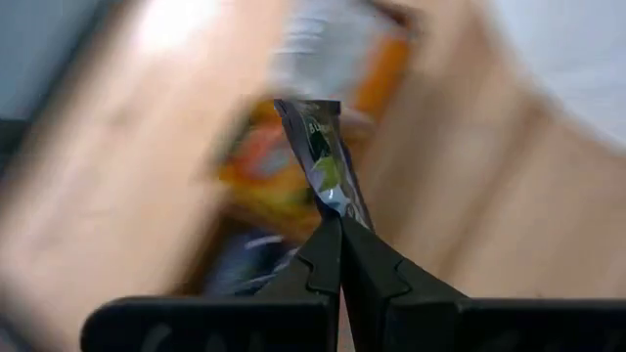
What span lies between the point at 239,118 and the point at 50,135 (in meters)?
0.237

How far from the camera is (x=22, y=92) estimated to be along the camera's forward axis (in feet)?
1.008

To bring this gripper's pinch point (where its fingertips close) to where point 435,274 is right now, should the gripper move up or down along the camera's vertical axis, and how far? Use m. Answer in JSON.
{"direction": "down", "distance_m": 0.048}

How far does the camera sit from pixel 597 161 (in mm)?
215

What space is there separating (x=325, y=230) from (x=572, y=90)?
238 mm

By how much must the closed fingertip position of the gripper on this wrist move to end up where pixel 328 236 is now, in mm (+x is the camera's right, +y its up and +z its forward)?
(-7, 3, -22)

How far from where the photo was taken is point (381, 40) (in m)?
0.207

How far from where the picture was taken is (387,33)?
207 mm

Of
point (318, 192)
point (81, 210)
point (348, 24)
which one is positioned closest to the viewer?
point (318, 192)

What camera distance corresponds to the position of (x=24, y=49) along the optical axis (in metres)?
0.315

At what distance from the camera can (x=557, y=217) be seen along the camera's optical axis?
0.702 feet

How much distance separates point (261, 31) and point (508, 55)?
0.675ft

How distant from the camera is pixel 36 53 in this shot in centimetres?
30.9

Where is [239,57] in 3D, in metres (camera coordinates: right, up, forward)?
(-0.069, 0.111, 0.287)

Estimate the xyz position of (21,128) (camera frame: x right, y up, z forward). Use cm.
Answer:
(-29.4, 5.0, 31.4)

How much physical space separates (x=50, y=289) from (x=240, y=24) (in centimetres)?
29.4

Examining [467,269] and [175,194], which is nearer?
[467,269]

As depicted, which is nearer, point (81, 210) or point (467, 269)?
point (467, 269)

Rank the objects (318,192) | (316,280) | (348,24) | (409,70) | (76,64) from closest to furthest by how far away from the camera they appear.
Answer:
(316,280) → (318,192) → (348,24) → (409,70) → (76,64)

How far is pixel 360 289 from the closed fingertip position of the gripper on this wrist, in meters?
0.034

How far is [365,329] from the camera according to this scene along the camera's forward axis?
0.242 feet

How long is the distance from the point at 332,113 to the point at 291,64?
0.261 ft

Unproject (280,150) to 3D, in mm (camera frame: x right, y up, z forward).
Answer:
(-23, 19, 206)

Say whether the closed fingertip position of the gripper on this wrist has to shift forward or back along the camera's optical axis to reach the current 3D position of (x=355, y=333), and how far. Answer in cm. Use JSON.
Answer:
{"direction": "back", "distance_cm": 2.6}

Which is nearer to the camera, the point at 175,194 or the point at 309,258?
the point at 309,258

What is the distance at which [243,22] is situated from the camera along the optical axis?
293 mm

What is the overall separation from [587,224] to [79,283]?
1.309 feet
